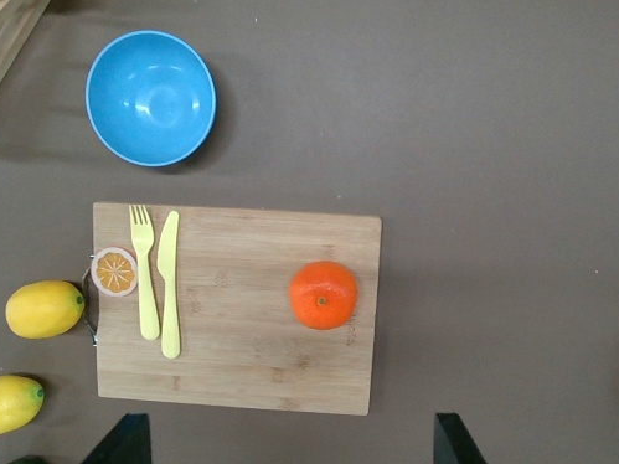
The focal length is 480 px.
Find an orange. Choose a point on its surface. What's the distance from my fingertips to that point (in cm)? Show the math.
Where the fingertips would meet: at (293, 424), depth ≈ 16.4 cm
Orange: at (324, 292), depth ≈ 49.2 cm
Ahead = object depth − fingertip depth = 49.2 − 16.4 = 32.8 cm
Right of the fingertips ≈ 1.1 cm
Down from the fingertips ≈ -1.2 cm
Straight-line distance = √(ahead² + right² + down²) = √(32.8² + 1.1² + (-1.2)²) = 32.8 cm
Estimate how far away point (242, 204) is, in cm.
55.2
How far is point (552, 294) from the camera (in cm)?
55.5
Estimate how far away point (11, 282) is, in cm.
57.3
